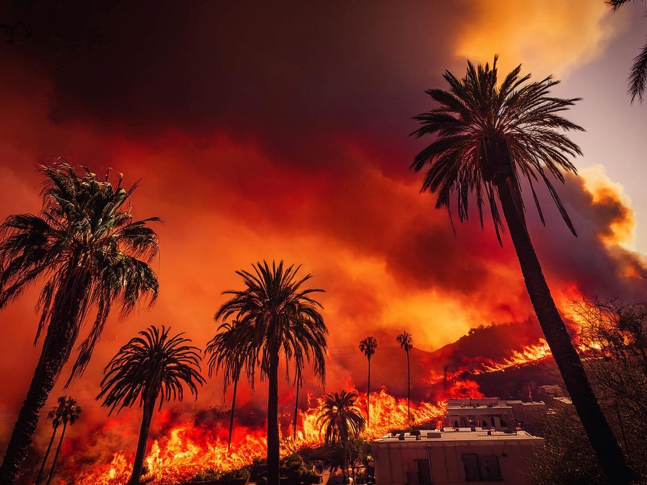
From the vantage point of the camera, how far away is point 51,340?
474 inches

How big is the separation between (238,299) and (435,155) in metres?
17.4

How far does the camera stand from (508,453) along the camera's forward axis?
87.9ft

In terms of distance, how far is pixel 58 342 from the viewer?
39.7ft

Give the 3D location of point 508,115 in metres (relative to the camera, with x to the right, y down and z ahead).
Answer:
(9.43, -6.47, 15.76)

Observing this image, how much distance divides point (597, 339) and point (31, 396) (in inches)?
906

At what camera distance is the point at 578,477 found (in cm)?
1347

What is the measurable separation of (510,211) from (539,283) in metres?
3.54

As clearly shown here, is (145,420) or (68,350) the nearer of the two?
(68,350)

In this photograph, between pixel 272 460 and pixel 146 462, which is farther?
pixel 146 462

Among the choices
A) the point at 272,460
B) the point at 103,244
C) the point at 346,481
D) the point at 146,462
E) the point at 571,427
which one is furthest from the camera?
the point at 146,462

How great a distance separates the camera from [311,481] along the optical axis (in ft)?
168

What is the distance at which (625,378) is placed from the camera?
1304cm

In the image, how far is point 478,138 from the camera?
1616 centimetres

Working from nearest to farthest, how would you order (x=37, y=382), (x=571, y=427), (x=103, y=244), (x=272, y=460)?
(x=37, y=382), (x=103, y=244), (x=571, y=427), (x=272, y=460)

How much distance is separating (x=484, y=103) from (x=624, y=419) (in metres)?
15.8

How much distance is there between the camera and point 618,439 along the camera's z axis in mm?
13611

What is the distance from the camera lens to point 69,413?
52540 millimetres

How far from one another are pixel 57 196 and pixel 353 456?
67.2 m

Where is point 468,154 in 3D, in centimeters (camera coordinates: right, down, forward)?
(813, -492, 1726)

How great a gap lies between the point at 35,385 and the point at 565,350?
64.9 feet

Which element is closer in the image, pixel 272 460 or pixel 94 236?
pixel 94 236

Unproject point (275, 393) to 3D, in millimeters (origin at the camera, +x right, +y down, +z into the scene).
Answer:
(-3385, 10724, 22162)
